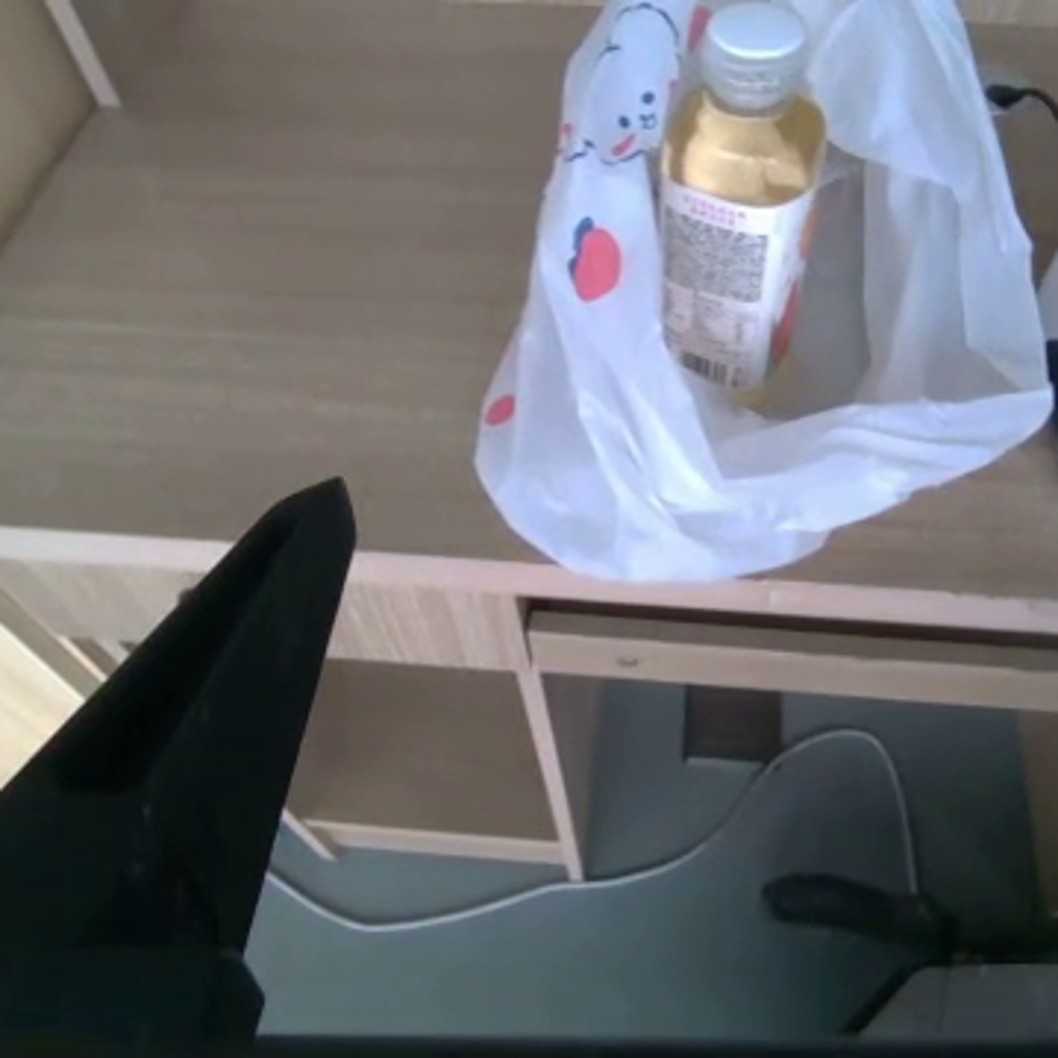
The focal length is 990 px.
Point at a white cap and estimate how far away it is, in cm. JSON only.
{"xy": [742, 83], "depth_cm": 35.2}
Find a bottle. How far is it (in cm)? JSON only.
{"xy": [742, 145], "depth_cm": 36.8}
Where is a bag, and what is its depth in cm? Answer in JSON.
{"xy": [665, 486], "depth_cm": 34.8}
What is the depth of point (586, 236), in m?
0.348
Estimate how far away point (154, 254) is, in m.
0.542
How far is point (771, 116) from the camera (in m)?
0.363
